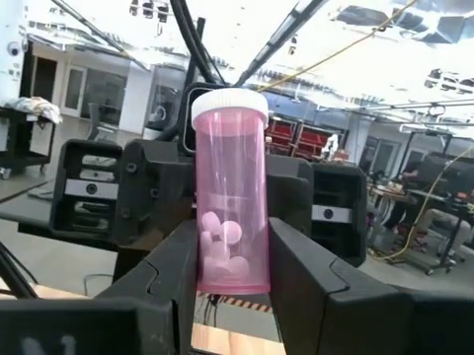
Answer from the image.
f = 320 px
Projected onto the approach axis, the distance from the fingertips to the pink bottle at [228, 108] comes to 0.3 inches.
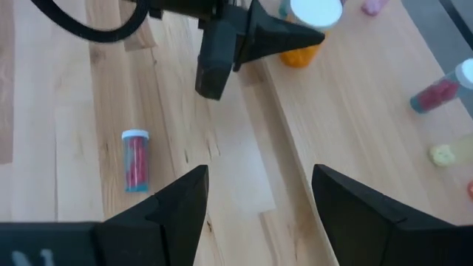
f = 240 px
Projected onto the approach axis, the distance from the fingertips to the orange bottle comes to 5.0 inches.
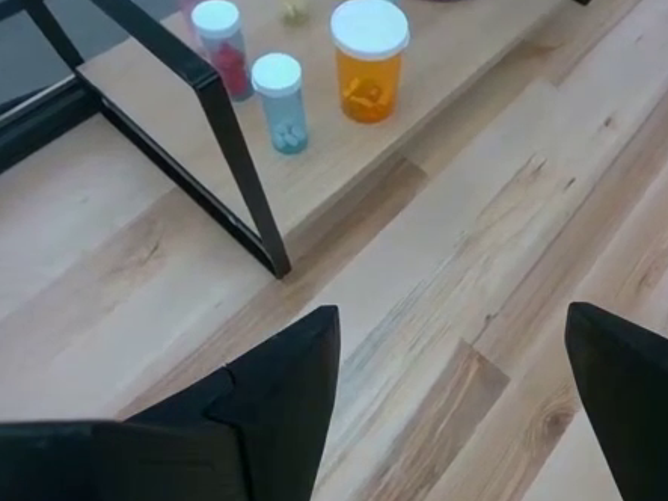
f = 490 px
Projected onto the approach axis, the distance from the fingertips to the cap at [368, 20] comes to 8.5 inches.
